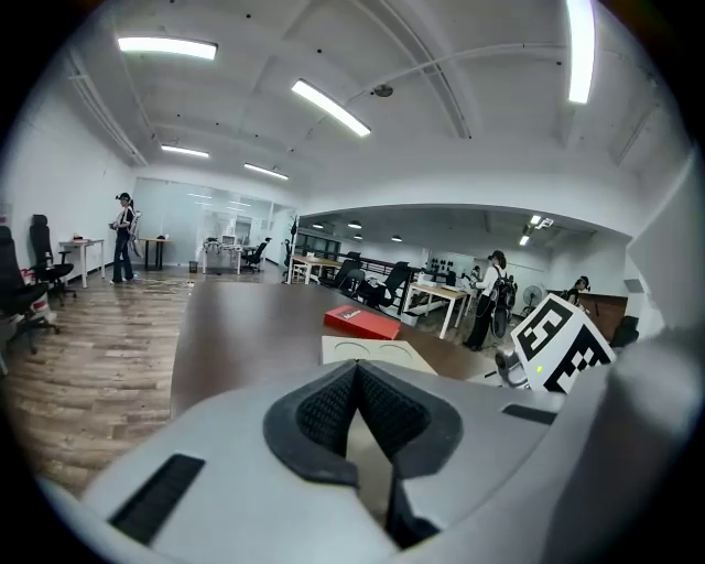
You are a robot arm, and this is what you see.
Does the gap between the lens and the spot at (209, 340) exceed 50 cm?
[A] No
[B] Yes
[A]
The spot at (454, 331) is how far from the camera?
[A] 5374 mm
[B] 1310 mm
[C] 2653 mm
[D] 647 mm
[C]
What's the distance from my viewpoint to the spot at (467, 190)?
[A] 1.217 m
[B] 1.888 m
[B]
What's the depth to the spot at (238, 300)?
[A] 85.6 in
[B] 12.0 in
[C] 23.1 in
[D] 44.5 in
[C]
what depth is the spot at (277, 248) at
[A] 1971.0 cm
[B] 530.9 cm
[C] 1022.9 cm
[B]
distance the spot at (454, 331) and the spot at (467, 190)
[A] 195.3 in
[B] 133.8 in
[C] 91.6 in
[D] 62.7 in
[C]
